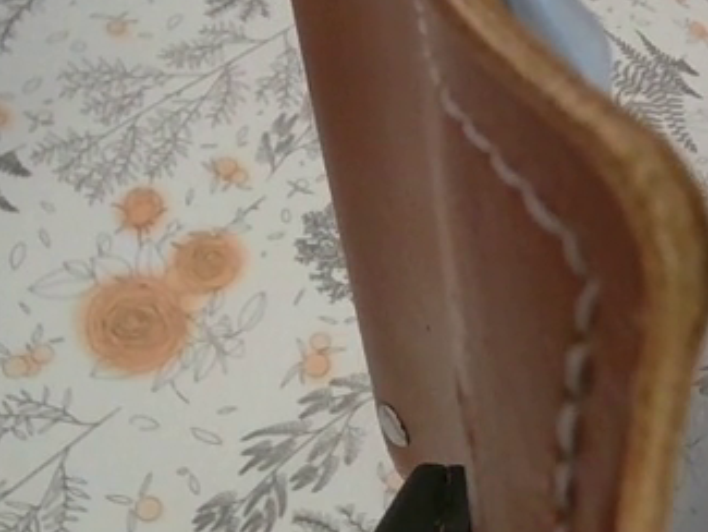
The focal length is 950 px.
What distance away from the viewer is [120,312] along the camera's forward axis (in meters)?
0.42

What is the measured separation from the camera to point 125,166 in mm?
451

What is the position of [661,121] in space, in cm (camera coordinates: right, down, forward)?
(18.3, -8.5, 53.8)

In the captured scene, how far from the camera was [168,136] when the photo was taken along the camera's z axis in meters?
0.46

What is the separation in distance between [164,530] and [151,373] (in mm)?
63

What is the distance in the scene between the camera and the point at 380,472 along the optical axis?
0.41 metres

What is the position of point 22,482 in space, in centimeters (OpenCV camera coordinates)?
(-12.1, 7.9, 37.8)

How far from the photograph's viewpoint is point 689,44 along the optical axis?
57.8 centimetres

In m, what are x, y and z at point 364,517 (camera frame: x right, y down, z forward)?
(0.006, 0.101, 0.396)

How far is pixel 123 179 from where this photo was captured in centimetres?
44.7

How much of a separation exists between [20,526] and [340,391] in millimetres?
131

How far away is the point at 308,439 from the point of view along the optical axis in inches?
16.02

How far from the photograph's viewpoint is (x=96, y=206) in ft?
1.44

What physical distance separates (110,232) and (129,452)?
99 millimetres

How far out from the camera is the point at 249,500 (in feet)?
1.28
